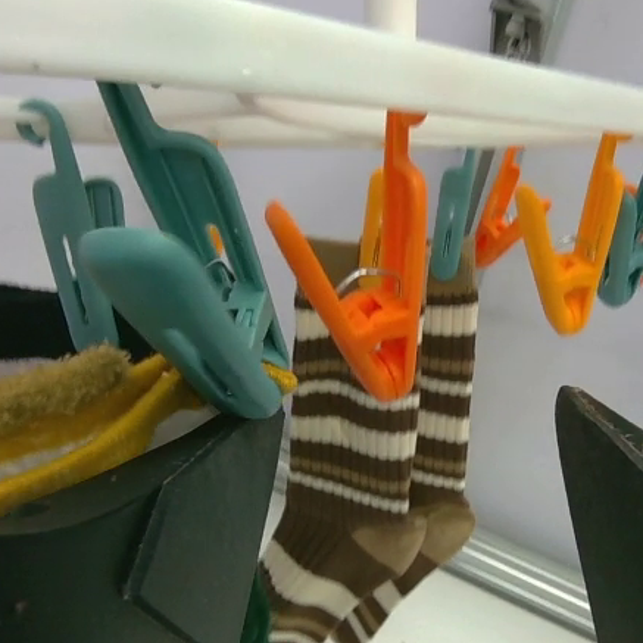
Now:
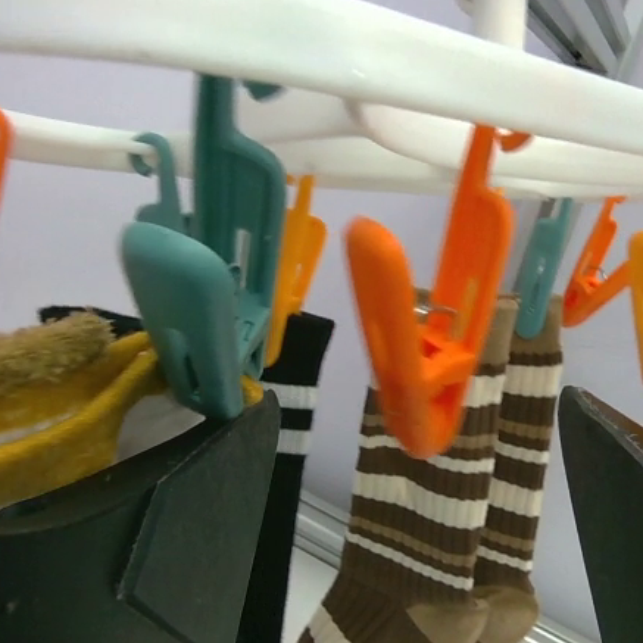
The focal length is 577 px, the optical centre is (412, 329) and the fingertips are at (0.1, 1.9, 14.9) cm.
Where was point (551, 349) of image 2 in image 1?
[467, 290]
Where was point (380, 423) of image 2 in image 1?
[309, 370]
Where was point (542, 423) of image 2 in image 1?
[464, 357]
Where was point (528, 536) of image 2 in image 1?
[460, 459]
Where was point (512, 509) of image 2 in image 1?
[443, 438]
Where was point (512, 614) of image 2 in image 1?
[451, 527]
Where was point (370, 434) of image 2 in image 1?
[301, 382]
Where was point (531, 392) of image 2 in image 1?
[452, 331]
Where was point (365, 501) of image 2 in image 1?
[303, 443]
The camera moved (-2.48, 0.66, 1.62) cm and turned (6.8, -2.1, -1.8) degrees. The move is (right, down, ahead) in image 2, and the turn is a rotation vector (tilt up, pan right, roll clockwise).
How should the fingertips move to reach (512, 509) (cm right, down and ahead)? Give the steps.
Match in image 1: (443, 438)
Lens distortion: small
Without the rotation = (443, 438) rotated by (-6.8, 2.1, 1.8) degrees = (461, 513)
Disparity in x = 461 - 512 = -51 px
Pixels from centre = 461 - 412 = 49 px
Depth = (focal length * move right - pixels from centre * move ahead) / disparity = (577 * (-2.48) - 49 * 1.62) / (-51) = (-1430.96 - 79.38) / (-51) = -1510.34 / (-51) = 29.6 cm
Right of the camera = (x - centre x) * depth / focal length = (512 - 412) * 29.6 / 577 = 5.1 cm
Down from the camera = (y - centre y) * depth / focal length = (509 - 329) * 29.6 / 577 = 9.2 cm
Offset = (right, down, depth) - fingertips = (5.1, 9.2, 29.6) - (0.1, 1.9, 14.9) = (5.0, 7.3, 14.7) cm
Between the fingers? no
